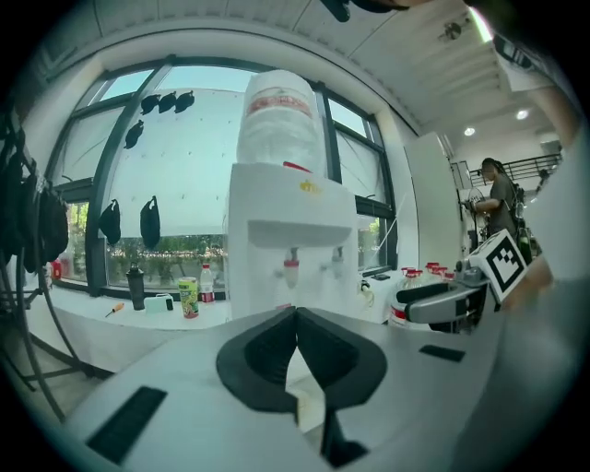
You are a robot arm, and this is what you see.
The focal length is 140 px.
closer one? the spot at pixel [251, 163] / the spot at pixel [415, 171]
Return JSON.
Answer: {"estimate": "spot at pixel [251, 163]"}
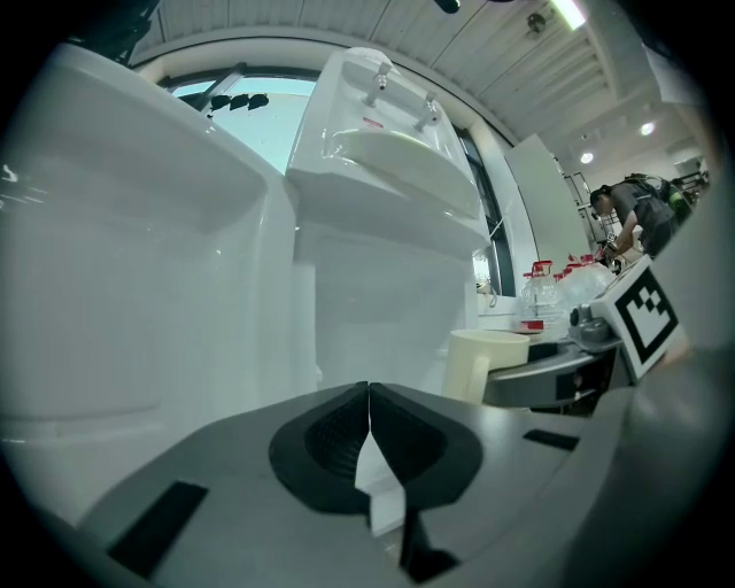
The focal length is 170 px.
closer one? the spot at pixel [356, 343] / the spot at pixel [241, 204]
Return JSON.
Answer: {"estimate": "spot at pixel [241, 204]"}
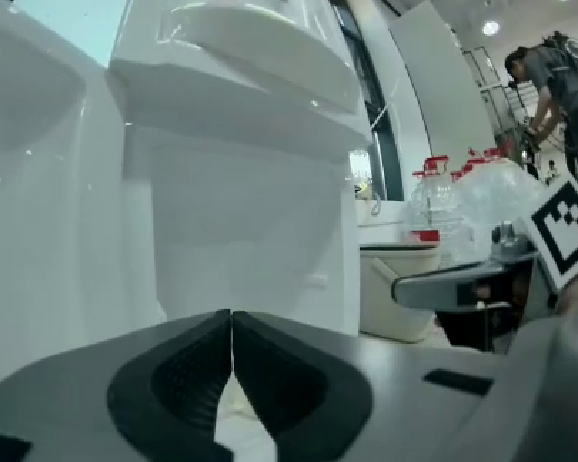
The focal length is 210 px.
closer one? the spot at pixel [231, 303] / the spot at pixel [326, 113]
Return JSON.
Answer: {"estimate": "spot at pixel [326, 113]"}
